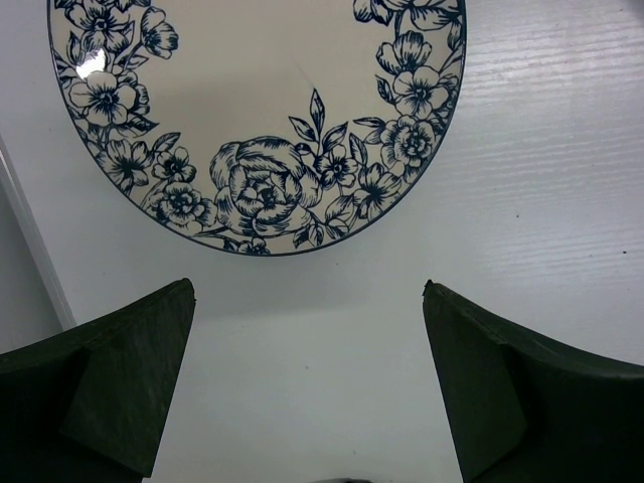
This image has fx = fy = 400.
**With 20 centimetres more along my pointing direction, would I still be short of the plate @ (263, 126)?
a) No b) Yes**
a)

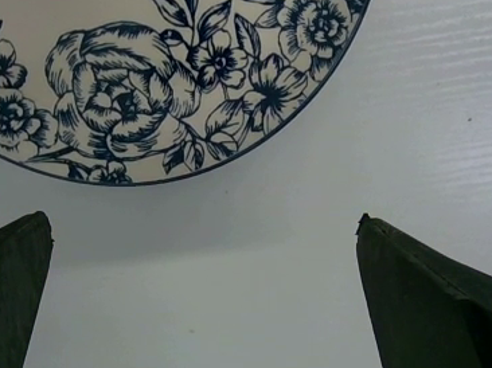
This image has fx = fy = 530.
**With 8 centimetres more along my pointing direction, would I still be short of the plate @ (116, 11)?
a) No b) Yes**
b)

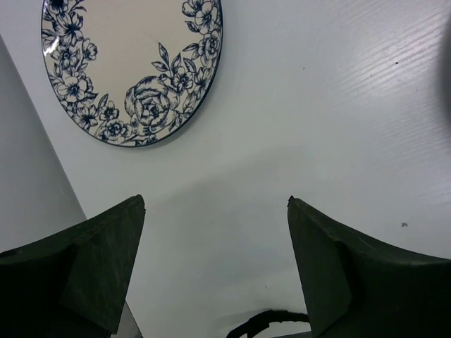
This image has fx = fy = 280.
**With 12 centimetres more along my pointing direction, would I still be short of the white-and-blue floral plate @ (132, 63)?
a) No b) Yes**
b)

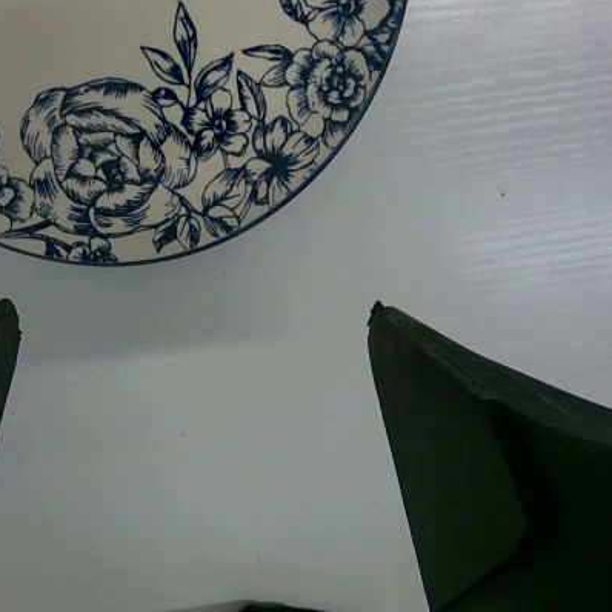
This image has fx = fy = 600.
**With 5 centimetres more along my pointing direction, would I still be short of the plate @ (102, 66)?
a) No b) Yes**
b)

